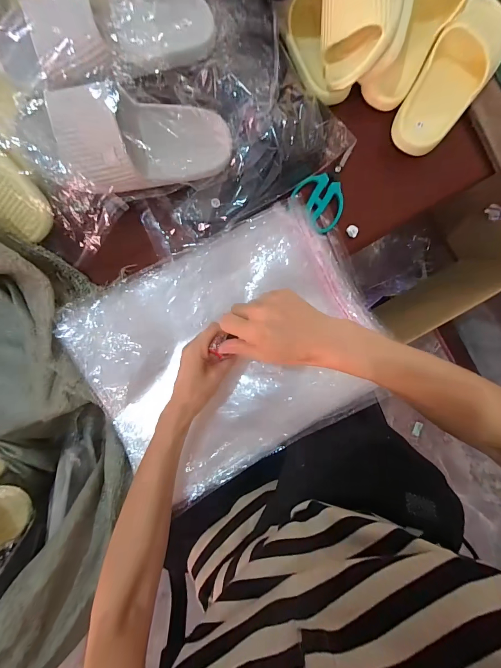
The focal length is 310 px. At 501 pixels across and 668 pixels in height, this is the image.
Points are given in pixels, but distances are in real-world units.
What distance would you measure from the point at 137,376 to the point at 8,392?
0.20 meters

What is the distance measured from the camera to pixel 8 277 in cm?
44.7

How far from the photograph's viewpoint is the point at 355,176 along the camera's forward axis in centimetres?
51.9

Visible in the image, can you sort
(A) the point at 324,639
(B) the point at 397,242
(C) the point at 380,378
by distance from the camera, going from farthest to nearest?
(B) the point at 397,242 → (C) the point at 380,378 → (A) the point at 324,639

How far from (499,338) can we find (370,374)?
1086 millimetres

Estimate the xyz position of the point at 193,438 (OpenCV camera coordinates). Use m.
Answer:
(-0.079, 0.147, 0.440)

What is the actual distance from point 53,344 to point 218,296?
24.0cm

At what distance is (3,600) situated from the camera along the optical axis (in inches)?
14.83

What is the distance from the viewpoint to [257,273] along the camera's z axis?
481 millimetres

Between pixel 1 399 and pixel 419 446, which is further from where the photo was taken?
pixel 419 446

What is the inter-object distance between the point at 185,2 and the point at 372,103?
0.30 metres

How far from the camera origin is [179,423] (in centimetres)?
38.6

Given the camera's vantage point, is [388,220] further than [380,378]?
Yes

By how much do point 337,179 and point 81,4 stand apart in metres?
0.38

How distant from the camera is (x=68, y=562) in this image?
431 millimetres

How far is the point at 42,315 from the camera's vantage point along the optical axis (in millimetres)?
431

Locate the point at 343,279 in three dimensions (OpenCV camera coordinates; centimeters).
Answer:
(15.0, -8.8, 50.7)

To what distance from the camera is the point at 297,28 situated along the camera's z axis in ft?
1.75

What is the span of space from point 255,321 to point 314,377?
0.17 meters

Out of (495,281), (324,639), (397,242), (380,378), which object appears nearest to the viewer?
(324,639)

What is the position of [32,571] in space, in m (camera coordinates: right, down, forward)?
(-0.277, 0.301, 0.399)

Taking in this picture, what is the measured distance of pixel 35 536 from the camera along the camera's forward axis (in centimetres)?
46.7

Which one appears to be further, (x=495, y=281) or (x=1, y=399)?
(x=495, y=281)
